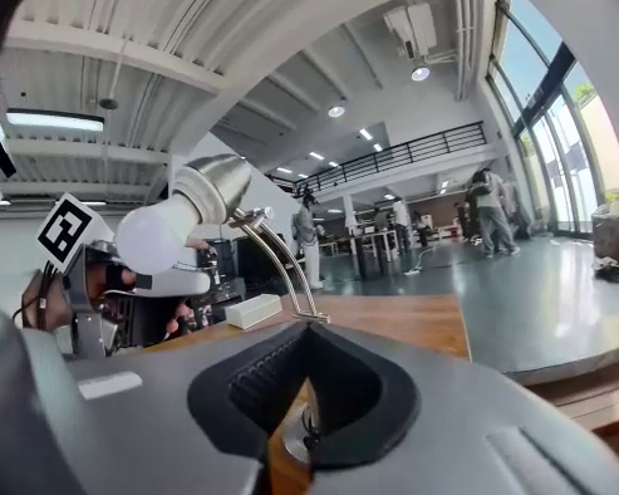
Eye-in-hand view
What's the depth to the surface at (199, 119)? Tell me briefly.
I'd say 5.7 feet.

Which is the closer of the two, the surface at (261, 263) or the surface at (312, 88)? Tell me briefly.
The surface at (261, 263) is nearer.

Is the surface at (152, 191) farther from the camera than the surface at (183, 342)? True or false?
true

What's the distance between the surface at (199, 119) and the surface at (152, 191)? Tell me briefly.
I'd say 9.0 feet.

